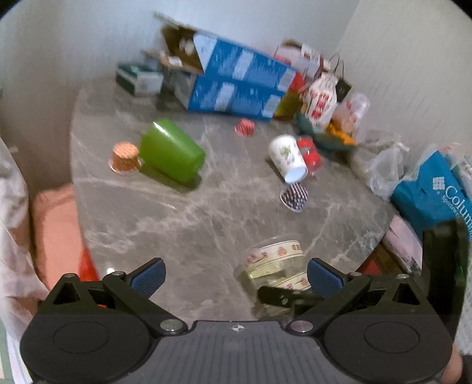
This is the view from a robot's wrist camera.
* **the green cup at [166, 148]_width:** 7 centimeters.
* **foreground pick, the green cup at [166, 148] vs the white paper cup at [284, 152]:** The green cup.
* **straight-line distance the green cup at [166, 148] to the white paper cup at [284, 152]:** 23 centimeters.
